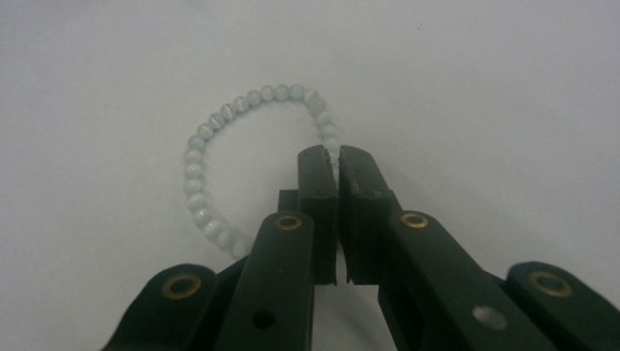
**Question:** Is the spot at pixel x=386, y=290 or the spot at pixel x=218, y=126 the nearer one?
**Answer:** the spot at pixel x=386, y=290

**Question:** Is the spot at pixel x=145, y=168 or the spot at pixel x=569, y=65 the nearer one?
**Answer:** the spot at pixel x=145, y=168

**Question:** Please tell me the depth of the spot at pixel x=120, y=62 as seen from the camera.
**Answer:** 13.4 cm

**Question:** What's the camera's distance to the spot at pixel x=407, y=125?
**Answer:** 12.3 cm

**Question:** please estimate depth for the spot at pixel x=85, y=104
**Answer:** 12.5 cm

